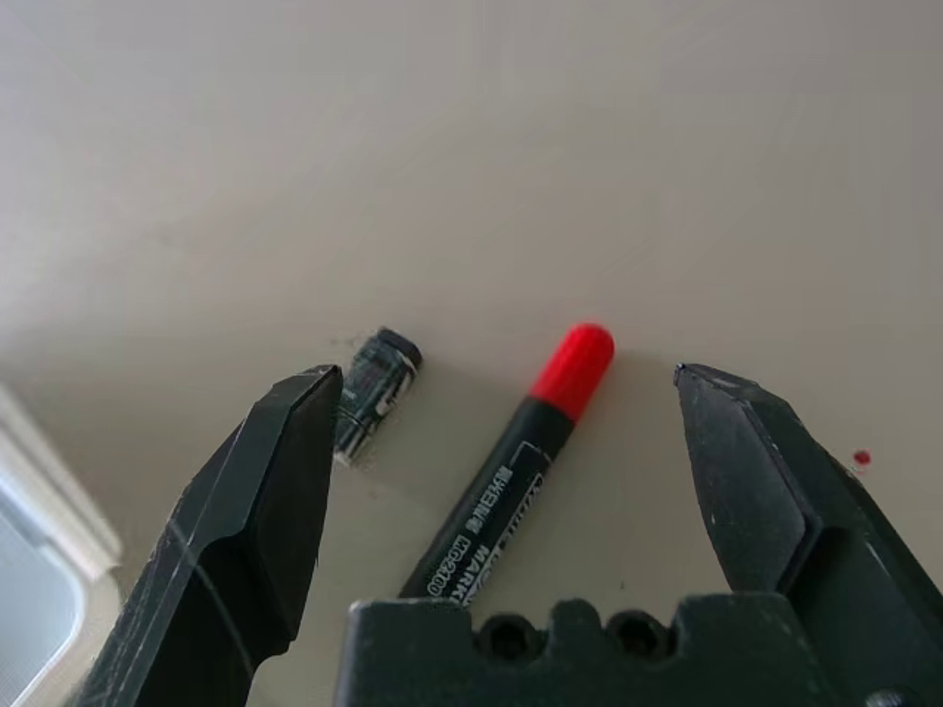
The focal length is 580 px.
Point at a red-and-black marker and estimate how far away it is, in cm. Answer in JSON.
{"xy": [453, 567], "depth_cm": 15.5}
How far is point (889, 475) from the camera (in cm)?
16.3
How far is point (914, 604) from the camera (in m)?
0.065
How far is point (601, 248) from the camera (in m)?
0.210
